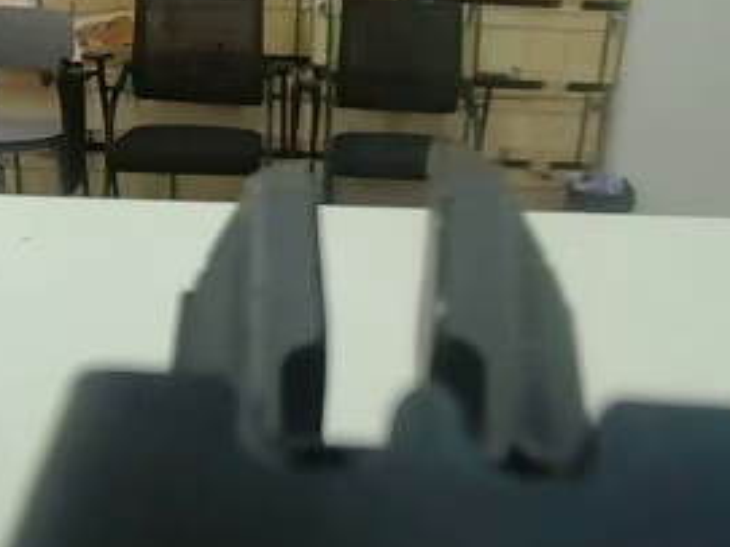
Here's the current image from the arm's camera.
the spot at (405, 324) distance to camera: 1.5ft
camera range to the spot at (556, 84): 9.3ft
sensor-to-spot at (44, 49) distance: 7.3ft
